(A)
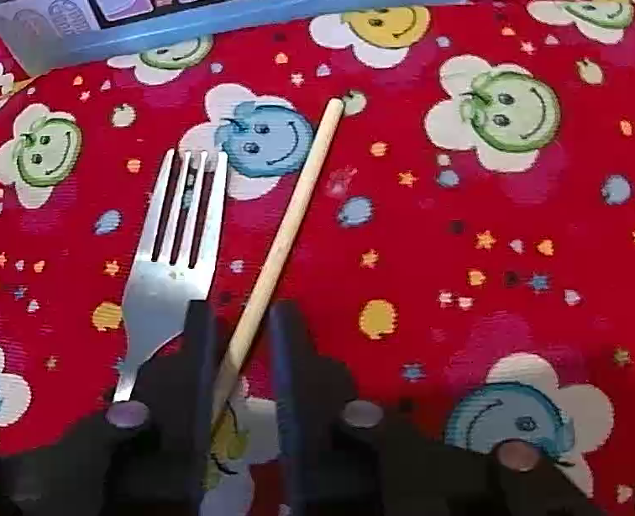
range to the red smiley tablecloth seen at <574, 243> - 12.1 cm
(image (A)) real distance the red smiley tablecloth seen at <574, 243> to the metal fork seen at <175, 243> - 10.7 cm
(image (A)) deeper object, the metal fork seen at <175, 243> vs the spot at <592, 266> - the metal fork seen at <175, 243>
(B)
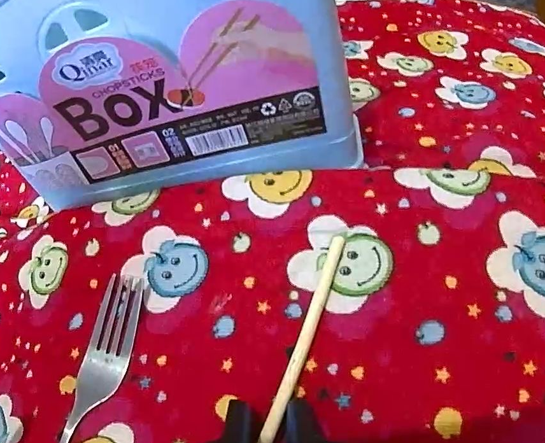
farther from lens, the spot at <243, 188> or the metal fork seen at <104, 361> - the spot at <243, 188>
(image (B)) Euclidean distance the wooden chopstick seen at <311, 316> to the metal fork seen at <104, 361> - 8.6 cm
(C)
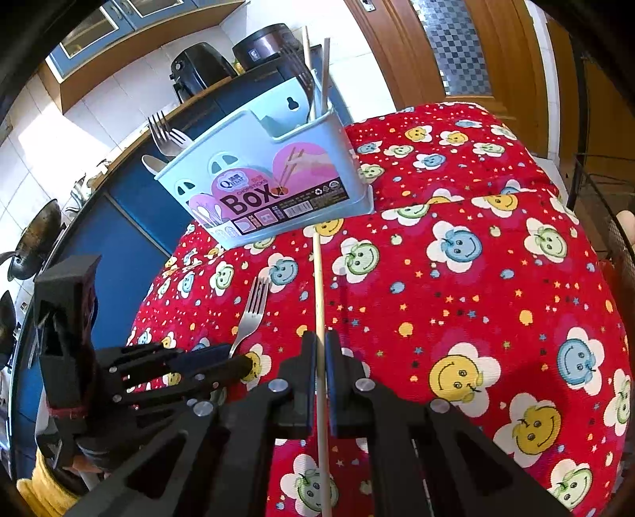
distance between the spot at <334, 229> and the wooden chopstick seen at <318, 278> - 7.7 cm
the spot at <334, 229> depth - 20.8 cm
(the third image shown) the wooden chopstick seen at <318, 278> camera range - 14.5 cm
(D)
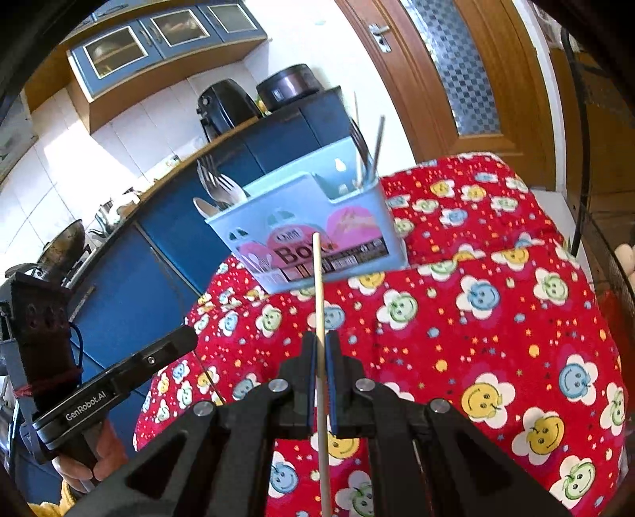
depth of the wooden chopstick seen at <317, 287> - 14.2 cm
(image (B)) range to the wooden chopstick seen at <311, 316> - 12.9 cm
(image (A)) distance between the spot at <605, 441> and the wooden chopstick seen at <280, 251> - 9.4 cm
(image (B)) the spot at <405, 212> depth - 14.3 cm
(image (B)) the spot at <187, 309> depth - 14.7 cm
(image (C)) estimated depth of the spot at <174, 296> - 28.7 cm
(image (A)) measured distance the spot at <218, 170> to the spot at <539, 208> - 9.0 cm
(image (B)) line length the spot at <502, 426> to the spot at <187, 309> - 12.0 cm
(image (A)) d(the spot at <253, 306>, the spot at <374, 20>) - 9.9 cm
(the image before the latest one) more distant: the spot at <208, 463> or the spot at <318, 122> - the spot at <318, 122>
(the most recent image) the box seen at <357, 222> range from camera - 22.3 cm
